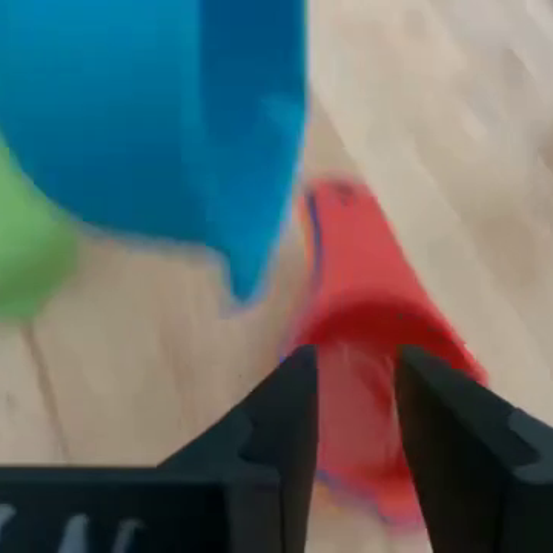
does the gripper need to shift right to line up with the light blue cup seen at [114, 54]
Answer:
no
